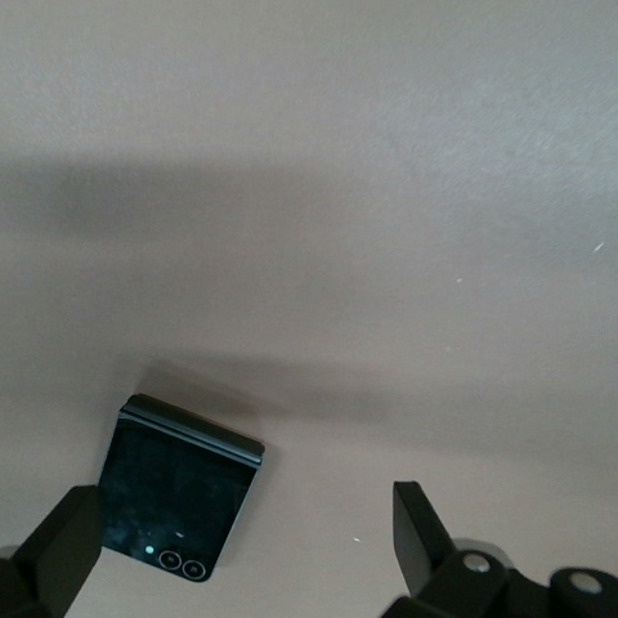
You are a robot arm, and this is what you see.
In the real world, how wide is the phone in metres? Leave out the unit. 0.069
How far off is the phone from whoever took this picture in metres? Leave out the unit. 0.242
